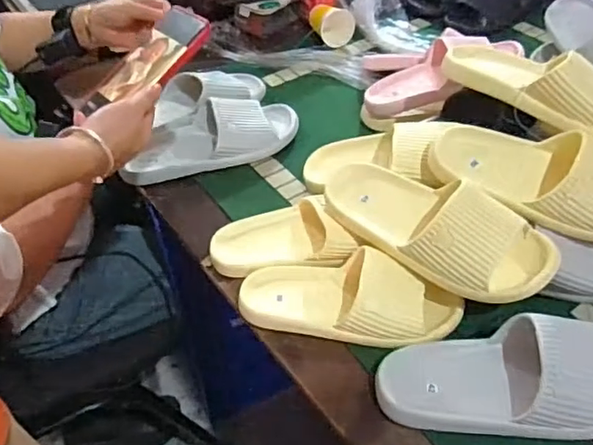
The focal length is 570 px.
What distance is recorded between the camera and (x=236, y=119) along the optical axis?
839 mm

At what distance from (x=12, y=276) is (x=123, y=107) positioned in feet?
0.786

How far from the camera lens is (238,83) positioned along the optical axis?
0.911m

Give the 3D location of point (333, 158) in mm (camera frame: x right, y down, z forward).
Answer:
(50, -87, 767)

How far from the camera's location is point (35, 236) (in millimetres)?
655

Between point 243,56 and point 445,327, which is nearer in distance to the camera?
point 445,327

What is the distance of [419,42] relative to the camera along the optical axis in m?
1.016

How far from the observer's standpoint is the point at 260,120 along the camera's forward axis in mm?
855

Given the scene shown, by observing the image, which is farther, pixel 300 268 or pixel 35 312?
pixel 35 312

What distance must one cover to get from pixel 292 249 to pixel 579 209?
327 millimetres

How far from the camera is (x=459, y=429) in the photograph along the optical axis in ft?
1.753

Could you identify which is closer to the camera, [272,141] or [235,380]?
[272,141]

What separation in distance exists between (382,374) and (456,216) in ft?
0.587

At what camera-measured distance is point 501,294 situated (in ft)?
1.920

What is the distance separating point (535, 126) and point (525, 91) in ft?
0.227

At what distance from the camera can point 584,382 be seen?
0.523 meters

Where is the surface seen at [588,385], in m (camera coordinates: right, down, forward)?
(0.270, 0.151, 0.524)

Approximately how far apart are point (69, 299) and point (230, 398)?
1.632 feet

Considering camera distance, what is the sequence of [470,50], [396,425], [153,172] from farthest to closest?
[153,172], [470,50], [396,425]

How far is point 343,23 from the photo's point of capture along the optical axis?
1041mm

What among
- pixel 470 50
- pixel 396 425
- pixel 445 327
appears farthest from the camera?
pixel 470 50

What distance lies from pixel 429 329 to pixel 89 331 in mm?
516

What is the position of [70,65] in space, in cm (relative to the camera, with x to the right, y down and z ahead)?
(-39.7, -27.5, 99.4)
